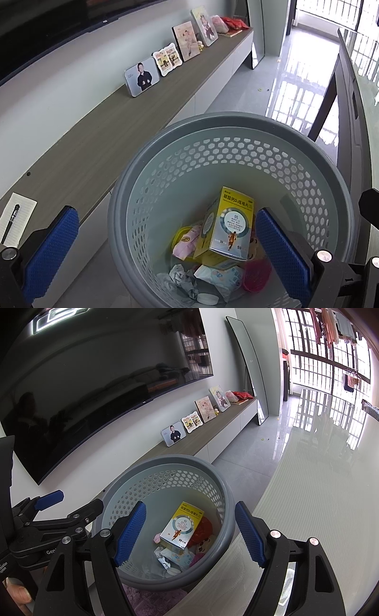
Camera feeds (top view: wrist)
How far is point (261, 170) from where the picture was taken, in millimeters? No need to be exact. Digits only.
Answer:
322
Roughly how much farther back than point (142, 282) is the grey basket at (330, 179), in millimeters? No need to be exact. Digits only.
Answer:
67
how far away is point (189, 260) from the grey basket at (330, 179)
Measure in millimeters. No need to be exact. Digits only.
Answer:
248
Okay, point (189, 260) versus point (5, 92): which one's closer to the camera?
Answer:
point (189, 260)
